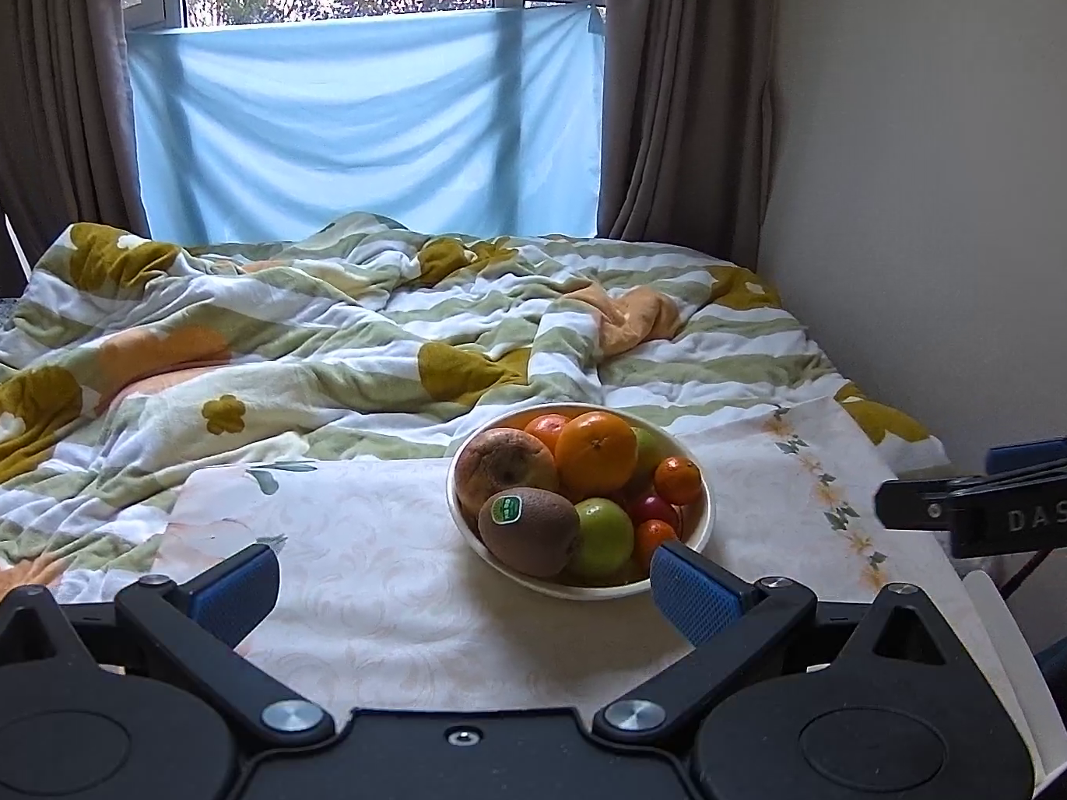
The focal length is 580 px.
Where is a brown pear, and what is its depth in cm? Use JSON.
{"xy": [503, 465], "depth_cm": 38.1}
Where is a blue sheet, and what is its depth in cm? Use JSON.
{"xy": [363, 123], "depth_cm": 138.5}
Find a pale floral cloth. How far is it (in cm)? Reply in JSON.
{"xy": [370, 574], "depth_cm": 39.0}
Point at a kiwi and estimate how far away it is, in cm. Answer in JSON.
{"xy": [530, 531], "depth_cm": 33.4}
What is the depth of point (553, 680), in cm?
32.3
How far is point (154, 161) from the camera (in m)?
1.34
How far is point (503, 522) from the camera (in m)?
0.34
